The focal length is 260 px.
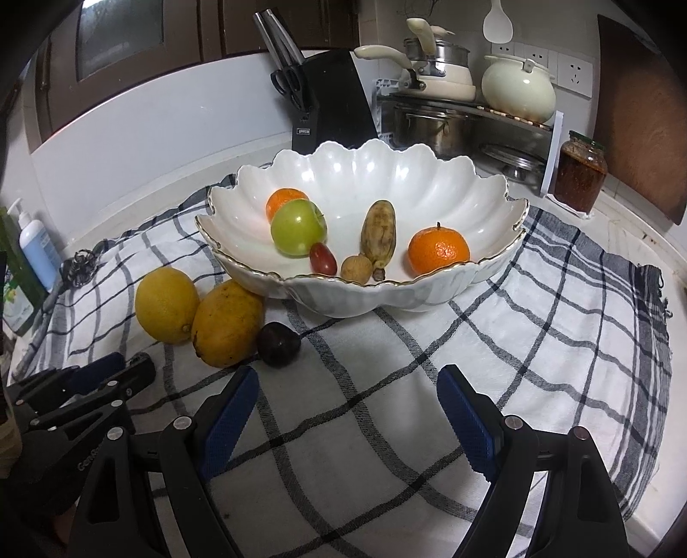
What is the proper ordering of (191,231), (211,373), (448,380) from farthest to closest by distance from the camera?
(191,231)
(211,373)
(448,380)

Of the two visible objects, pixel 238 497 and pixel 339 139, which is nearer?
pixel 238 497

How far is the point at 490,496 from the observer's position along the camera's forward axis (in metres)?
0.04

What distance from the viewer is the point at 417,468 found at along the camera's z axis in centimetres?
11.4

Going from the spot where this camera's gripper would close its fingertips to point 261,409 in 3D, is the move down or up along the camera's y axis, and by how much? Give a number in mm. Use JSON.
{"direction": "down", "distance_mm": 31}

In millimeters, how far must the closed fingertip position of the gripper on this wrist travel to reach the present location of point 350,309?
32

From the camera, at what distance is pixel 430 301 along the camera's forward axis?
0.14 m

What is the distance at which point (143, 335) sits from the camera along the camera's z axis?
7.18 inches

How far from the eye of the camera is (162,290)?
0.15 m

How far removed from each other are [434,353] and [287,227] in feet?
0.48

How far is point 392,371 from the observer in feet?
0.52

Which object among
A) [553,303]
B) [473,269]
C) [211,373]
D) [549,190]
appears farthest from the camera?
[549,190]

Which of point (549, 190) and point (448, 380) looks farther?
point (549, 190)

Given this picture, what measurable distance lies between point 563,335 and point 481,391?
0.333 feet

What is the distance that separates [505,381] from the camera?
0.471 feet

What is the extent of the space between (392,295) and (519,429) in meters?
0.09

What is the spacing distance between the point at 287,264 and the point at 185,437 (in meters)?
0.18

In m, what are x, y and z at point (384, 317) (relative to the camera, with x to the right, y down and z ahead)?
(0.026, 0.016, 0.188)

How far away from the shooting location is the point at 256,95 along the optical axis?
37.8 cm

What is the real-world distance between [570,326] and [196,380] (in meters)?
0.30

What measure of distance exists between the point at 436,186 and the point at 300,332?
23.5 cm

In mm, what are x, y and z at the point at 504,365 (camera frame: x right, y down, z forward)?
(106, 47, 153)

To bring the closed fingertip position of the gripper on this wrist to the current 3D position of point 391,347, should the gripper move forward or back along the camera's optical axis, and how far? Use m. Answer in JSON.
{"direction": "forward", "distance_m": 0.041}

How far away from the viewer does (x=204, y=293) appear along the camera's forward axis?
215 millimetres

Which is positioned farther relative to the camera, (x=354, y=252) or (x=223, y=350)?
(x=354, y=252)

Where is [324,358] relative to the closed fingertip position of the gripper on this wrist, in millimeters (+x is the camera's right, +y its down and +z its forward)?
(-16, 4, 37)

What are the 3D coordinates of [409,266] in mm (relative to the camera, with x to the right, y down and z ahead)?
(51, -24, 213)
